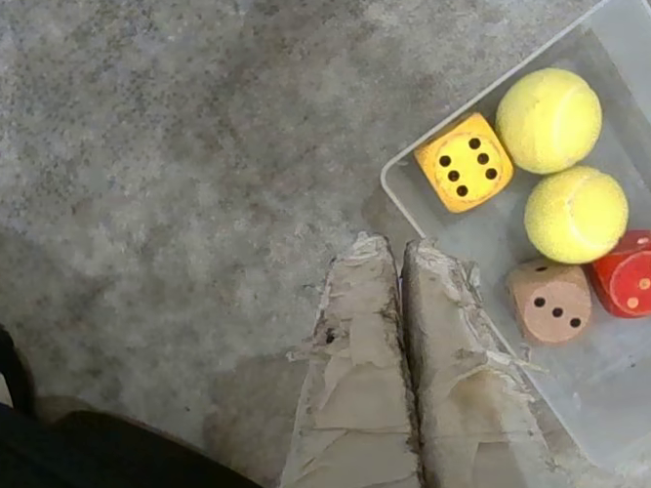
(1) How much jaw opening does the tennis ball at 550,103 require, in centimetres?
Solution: roughly 5.8 cm
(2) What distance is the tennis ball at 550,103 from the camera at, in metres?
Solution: It's about 0.366 m away.
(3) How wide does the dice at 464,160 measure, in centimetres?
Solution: About 4.8 cm across.
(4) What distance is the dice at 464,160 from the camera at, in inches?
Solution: The depth is 15.4 in.
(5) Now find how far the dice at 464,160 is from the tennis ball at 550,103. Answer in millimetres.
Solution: I'd say 60 mm.
